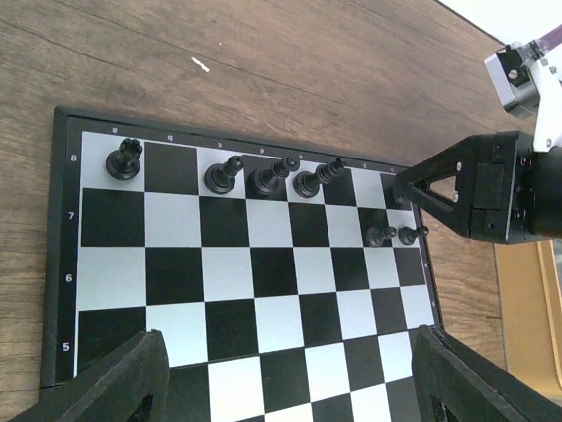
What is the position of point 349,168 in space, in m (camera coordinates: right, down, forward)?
(0.055, -0.033, 0.308)

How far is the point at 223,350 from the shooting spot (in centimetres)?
21.7

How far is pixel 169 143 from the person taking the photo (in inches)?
9.30

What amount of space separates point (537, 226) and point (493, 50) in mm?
428

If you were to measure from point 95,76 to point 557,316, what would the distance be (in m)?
0.41

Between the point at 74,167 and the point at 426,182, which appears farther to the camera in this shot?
the point at 426,182

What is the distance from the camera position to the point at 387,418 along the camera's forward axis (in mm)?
258

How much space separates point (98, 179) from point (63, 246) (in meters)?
0.04

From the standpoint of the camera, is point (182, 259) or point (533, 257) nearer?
point (182, 259)

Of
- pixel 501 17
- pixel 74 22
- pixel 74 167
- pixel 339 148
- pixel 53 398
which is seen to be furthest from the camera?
pixel 501 17

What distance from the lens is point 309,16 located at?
363mm

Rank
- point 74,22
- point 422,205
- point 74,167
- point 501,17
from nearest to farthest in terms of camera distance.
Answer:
1. point 74,167
2. point 74,22
3. point 422,205
4. point 501,17

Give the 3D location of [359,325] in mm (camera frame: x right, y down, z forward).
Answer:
(55, 80, 269)

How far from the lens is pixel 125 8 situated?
26.6 centimetres

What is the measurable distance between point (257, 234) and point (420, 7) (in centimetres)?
39.9

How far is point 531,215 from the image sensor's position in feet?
0.75

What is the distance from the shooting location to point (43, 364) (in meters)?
0.18

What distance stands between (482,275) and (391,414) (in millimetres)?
193

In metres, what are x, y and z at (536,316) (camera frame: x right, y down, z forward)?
(0.236, 0.097, 0.349)

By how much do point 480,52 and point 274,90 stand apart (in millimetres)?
372

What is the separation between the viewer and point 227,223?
0.788 feet

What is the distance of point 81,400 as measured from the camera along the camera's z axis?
0.06 m

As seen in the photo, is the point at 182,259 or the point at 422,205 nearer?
the point at 182,259
